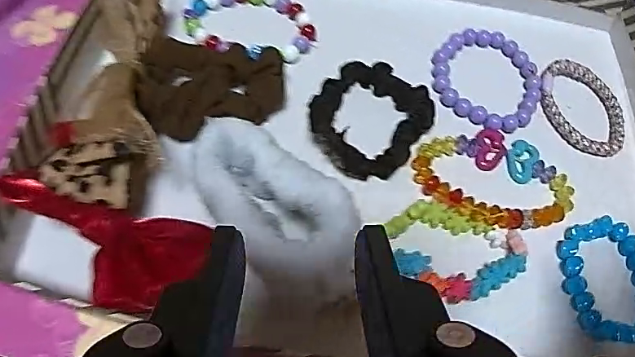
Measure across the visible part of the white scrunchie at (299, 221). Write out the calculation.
True size ≈ 8.8 cm
Opposite edges: (218, 118), (348, 297)
Size in the image = √((348 - 218)² + (297 - 118)²) = 221 px
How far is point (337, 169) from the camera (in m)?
0.239
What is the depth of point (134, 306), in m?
0.172
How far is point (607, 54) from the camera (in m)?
0.288
